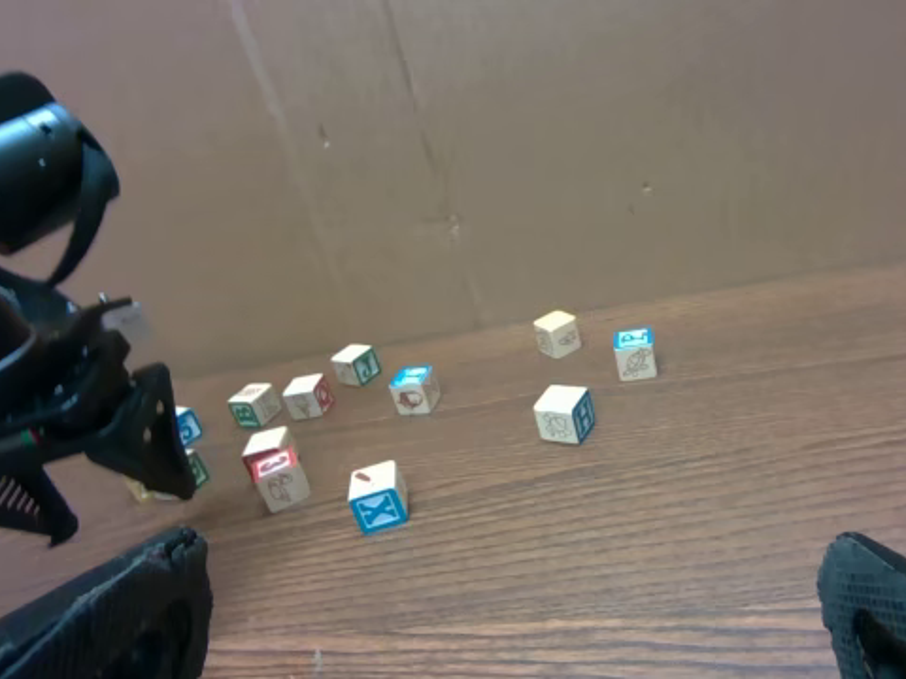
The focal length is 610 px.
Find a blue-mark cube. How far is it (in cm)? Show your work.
Location: (376, 481)
Edges: (368, 468), (388, 528)
Span in pixels = √((388 - 368)² + (528 - 468)²) = 63 px
Real span ≈ 4.0 cm
Distance = focal length · real span / span in pixels = 610 · 4.0 / 63 = 38.7 cm
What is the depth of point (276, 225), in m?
0.641
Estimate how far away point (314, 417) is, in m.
0.565
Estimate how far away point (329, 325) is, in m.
0.688
